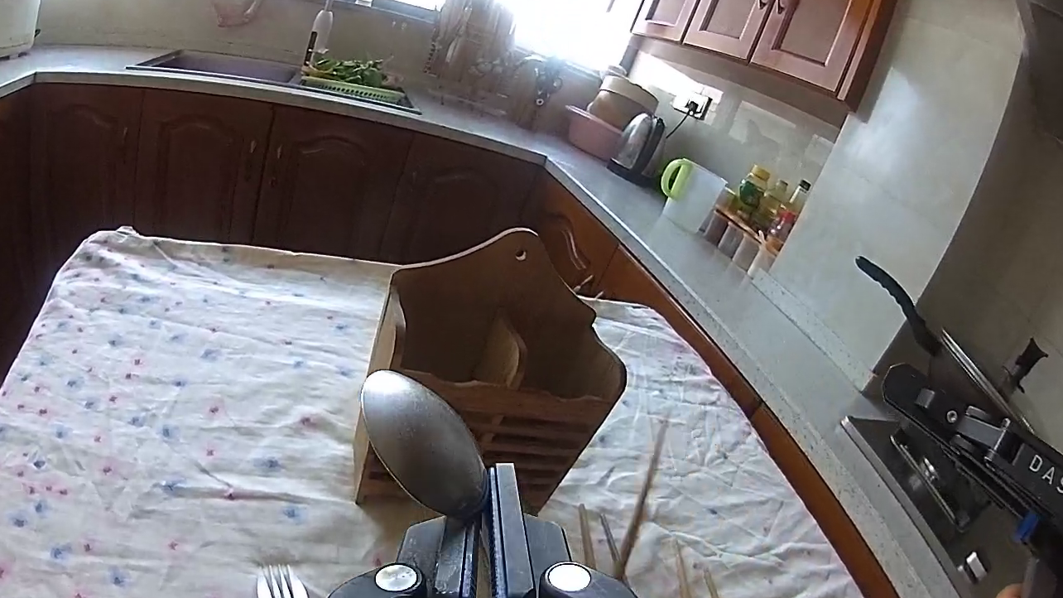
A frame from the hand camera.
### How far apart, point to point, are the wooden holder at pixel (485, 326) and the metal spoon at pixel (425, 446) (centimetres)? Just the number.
23.5

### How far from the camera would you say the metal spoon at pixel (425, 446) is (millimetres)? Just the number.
99

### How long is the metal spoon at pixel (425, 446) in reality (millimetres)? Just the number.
36

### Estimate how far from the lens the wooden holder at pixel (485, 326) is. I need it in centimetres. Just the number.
33.1

